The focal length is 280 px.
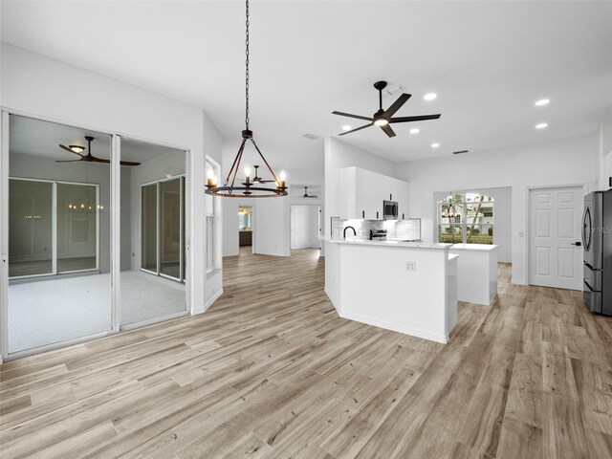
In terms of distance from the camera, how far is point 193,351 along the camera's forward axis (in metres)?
2.84

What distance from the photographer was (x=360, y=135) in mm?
5438

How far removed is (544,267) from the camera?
5.75 m

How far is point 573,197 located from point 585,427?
215 inches

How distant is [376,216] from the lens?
241 inches

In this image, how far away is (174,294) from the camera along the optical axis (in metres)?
4.36

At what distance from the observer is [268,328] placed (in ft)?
11.3

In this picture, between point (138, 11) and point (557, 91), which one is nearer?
point (138, 11)

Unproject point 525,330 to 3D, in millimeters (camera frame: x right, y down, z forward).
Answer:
(2689, 1236, 3414)

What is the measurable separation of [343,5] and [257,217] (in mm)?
9463

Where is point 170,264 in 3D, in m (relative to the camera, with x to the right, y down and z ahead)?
(-2.24, 0.58, 4.62)

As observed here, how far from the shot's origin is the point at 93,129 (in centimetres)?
313

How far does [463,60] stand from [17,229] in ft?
16.0

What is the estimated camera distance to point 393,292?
3.39m

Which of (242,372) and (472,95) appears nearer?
(242,372)

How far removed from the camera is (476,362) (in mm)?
2602

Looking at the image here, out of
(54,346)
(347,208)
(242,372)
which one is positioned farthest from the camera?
(347,208)

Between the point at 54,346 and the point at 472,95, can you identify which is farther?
the point at 472,95

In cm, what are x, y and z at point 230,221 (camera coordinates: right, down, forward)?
(-287, -31, 1067)

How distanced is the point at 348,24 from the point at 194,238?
10.5ft

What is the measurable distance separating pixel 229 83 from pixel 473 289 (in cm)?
472

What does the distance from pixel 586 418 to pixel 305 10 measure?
3569mm

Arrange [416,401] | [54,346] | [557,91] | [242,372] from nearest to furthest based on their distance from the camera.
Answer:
1. [416,401]
2. [242,372]
3. [54,346]
4. [557,91]
